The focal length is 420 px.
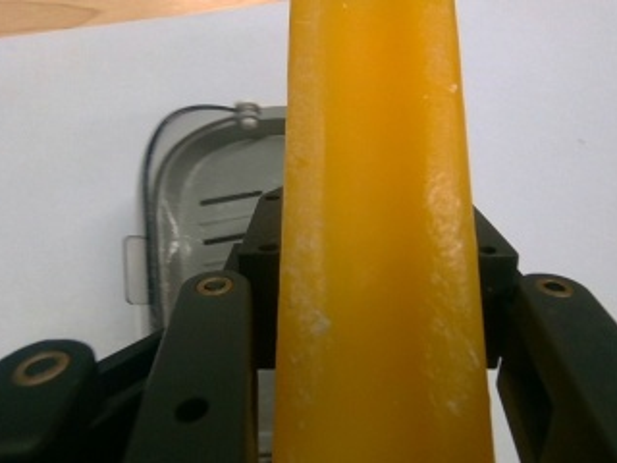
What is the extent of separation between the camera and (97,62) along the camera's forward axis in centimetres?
20.2

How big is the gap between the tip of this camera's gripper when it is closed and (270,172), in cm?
6.8

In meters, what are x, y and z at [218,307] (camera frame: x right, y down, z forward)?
(-0.015, 0.013, 0.073)

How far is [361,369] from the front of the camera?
68 millimetres

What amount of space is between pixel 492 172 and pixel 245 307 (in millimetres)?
201

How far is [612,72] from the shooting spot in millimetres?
275

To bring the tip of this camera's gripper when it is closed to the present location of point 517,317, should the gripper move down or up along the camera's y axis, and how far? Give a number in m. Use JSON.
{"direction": "down", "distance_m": 0.020}

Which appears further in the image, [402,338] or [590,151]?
[590,151]

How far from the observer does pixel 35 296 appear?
0.561 feet

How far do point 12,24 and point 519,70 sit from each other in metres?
0.277

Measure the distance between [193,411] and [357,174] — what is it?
0.152ft

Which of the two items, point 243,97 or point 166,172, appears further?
point 243,97

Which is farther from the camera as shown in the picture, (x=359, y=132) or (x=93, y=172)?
(x=93, y=172)

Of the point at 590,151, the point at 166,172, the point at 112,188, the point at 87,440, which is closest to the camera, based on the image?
the point at 87,440

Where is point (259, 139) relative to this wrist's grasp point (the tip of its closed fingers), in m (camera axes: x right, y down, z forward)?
(-0.031, -0.032, 0.063)

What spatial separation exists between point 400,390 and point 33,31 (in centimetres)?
23.0

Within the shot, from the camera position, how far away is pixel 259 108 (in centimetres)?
16.1

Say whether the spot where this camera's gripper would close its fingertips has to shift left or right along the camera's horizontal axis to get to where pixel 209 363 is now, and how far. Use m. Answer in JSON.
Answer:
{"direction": "left", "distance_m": 0.025}

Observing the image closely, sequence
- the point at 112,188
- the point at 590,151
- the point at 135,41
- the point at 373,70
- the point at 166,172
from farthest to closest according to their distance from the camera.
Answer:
the point at 590,151, the point at 135,41, the point at 112,188, the point at 166,172, the point at 373,70

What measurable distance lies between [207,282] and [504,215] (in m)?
0.194

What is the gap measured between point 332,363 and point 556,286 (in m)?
0.044

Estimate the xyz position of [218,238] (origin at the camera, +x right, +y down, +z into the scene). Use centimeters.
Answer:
(-3.4, 0.3, 16.3)

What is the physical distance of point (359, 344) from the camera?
0.226ft

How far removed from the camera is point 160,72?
0.679 feet

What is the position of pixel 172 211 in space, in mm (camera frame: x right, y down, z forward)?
(-52, -8, 164)

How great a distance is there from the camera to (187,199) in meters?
0.168

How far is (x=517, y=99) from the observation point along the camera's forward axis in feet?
0.821
